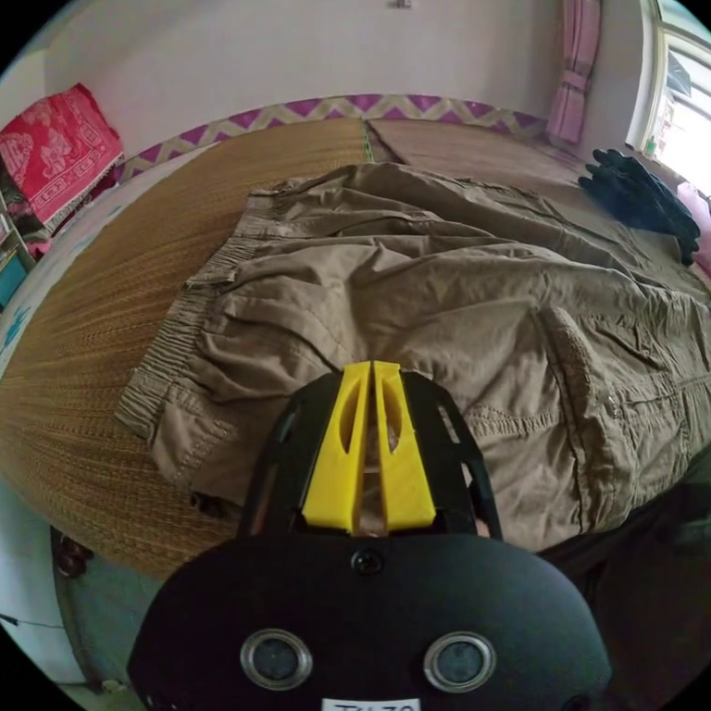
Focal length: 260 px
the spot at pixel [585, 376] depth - 0.205 metres
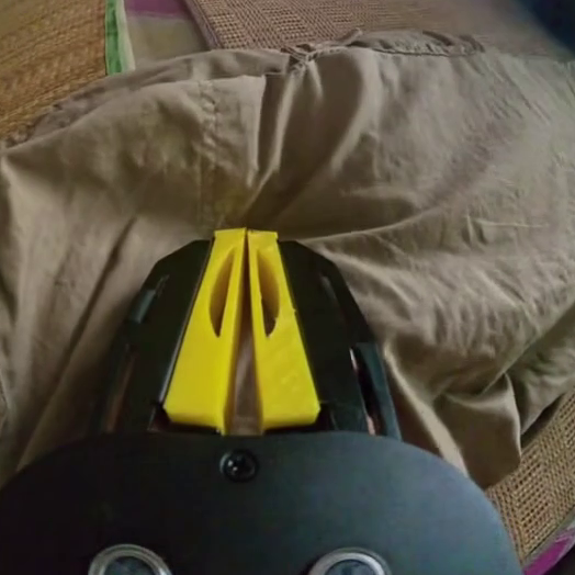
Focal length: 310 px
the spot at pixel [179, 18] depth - 0.242 metres
